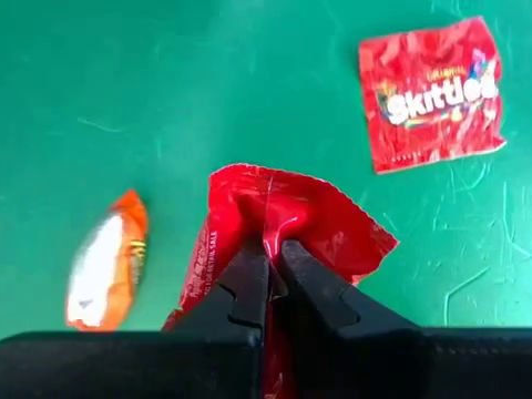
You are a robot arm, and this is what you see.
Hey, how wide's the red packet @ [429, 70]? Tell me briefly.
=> About 7.3 cm.
